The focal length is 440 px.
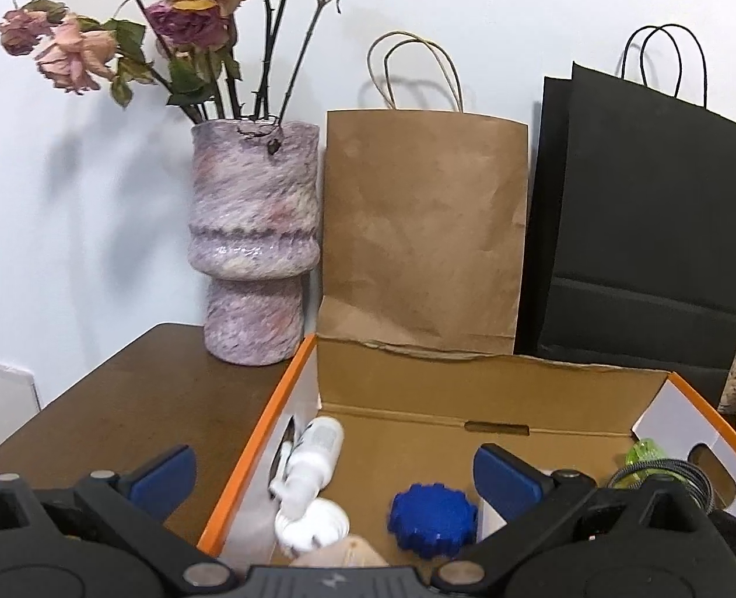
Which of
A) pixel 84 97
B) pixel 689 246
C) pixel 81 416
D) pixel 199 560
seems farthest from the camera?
pixel 84 97

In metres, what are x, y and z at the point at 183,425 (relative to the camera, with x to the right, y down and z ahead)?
(-0.148, 0.100, 0.316)

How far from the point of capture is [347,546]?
179mm

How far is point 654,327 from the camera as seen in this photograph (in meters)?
0.361

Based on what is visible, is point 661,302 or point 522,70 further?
point 522,70

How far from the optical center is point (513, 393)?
34.0cm

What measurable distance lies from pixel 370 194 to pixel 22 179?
0.562 meters

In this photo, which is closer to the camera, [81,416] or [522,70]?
[81,416]

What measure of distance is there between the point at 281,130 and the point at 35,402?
70.8 centimetres

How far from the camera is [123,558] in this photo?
0.052 m

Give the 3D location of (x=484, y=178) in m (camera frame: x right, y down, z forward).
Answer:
(0.112, -0.117, 0.398)

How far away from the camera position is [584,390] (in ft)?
1.095

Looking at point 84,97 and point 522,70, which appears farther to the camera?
point 84,97

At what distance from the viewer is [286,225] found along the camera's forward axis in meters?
0.385

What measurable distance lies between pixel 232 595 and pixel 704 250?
0.464 m

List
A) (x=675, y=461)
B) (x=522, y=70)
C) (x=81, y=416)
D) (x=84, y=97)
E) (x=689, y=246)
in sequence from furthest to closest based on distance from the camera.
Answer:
(x=84, y=97), (x=522, y=70), (x=689, y=246), (x=81, y=416), (x=675, y=461)

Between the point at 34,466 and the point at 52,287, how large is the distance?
44.1 cm

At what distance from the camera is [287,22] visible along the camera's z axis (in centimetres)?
42.3

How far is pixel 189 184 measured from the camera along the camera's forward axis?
49.4cm

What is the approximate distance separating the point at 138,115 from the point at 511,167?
455mm

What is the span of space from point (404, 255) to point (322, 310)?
0.107m

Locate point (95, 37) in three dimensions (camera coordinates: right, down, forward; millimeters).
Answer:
(-214, -223, 257)

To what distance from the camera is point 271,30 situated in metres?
0.303
